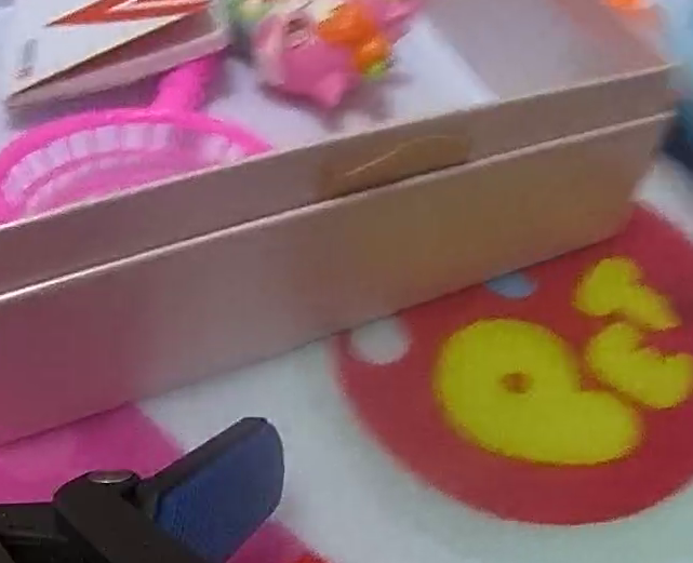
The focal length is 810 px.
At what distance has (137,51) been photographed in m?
0.251

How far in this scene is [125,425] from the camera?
0.634 ft

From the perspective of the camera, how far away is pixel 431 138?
0.587ft

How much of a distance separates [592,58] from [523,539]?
0.143 m

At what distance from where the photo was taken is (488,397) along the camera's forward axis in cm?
20.6

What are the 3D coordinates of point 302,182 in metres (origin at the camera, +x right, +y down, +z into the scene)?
(-0.010, -0.021, 0.171)

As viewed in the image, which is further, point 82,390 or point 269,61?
point 269,61

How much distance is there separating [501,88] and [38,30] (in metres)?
0.173

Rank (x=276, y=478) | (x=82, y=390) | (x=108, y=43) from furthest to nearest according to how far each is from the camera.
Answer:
(x=108, y=43) → (x=82, y=390) → (x=276, y=478)

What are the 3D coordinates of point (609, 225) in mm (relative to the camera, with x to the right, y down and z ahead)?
(81, -17, 240)

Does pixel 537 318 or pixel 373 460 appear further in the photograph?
pixel 537 318

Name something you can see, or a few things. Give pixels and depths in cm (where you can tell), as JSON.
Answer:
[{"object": "red-and-white card", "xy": [120, 16], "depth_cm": 26.0}, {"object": "pink box", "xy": [277, 232], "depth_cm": 17.5}, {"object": "pink net scoop", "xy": [104, 162]}]

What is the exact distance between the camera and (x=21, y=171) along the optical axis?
0.721 ft

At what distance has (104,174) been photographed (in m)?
0.228

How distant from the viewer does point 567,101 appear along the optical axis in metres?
0.191

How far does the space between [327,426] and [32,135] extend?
114mm

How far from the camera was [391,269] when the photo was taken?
20.5 centimetres

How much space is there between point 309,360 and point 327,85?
9.8cm
